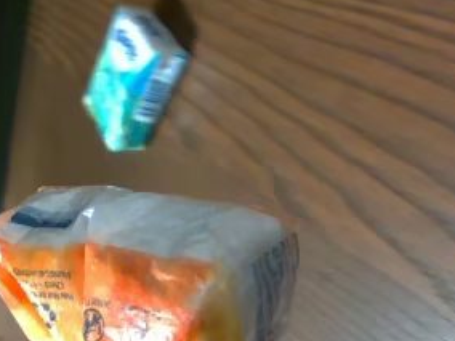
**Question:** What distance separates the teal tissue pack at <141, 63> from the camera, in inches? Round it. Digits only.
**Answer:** 12

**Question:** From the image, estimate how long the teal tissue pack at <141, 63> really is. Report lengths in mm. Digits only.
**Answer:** 81

